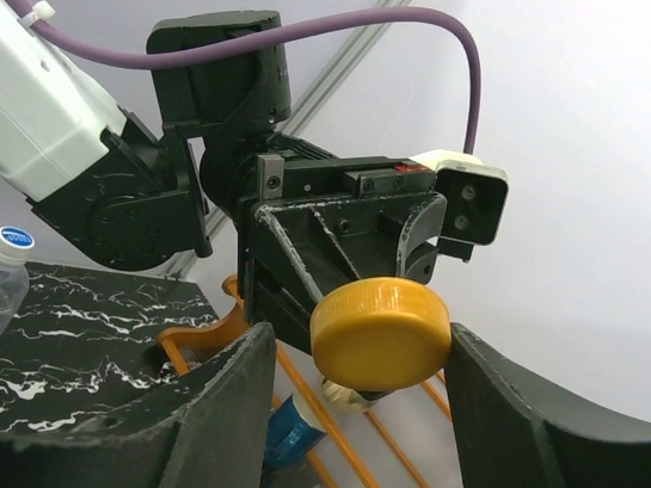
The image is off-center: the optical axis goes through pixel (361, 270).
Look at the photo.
where is the bottle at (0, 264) relative to the camera? answer as x, y, z in centimetres, using x forward, y right, z down.
(41.1, -32.1, -0.5)
